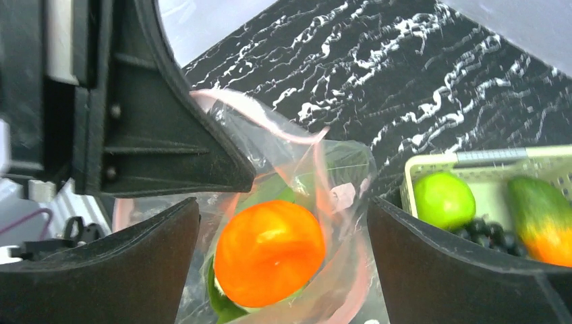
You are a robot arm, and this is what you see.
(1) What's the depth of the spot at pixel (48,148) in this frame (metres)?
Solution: 0.109 metres
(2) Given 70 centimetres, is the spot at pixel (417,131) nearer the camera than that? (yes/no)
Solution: yes
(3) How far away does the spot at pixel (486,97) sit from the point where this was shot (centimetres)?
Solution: 47.3 centimetres
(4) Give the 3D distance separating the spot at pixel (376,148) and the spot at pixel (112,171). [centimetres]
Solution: 40.4 centimetres
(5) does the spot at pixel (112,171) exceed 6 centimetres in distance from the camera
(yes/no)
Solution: yes
